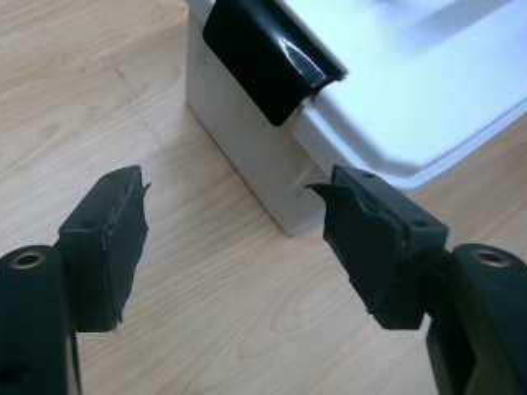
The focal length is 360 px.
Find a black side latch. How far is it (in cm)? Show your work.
Location: (277, 63)
Endpoints: (234, 75), (296, 25)
Apparent span = √((296 − 234)² + (75 − 25)²) = 80 px
Actual span ≈ 3.6 cm
Depth = focal length × actual span / apparent span = 360 × 3.6 / 80 = 16.2 cm
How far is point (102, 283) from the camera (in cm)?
7.9
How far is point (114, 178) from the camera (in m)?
0.101
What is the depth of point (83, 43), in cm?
32.9
